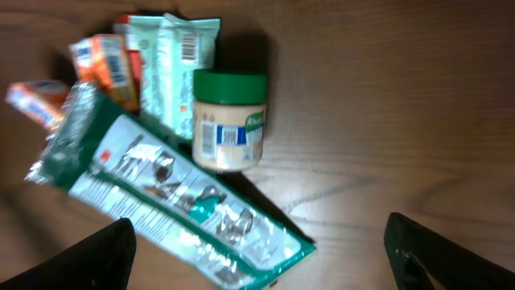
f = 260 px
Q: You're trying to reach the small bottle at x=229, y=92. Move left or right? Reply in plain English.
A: The side of the gripper that the small bottle at x=229, y=92 is on is the left.
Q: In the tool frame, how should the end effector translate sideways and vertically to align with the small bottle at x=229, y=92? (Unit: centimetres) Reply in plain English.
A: In the gripper's own frame, pointing the fingers straight at the small bottle at x=229, y=92 calls for a shift of 2.1 cm to the left and 2.2 cm up.
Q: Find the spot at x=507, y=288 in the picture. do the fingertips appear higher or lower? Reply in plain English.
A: The fingertips are higher in the picture.
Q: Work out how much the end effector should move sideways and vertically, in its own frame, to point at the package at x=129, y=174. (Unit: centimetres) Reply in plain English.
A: The sideways and vertical offset from the gripper's axis to the package at x=129, y=174 is 12.9 cm to the left and 6.8 cm down.
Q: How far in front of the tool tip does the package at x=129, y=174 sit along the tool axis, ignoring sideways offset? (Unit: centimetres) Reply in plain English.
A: The gripper's remaining advance to be level with the package at x=129, y=174 is 15.7 cm.
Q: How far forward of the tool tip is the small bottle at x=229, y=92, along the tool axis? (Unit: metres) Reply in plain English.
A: Measured along the approach axis, the fingertips are short of the small bottle at x=229, y=92 by 0.134 m.
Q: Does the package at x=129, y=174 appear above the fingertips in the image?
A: Yes.
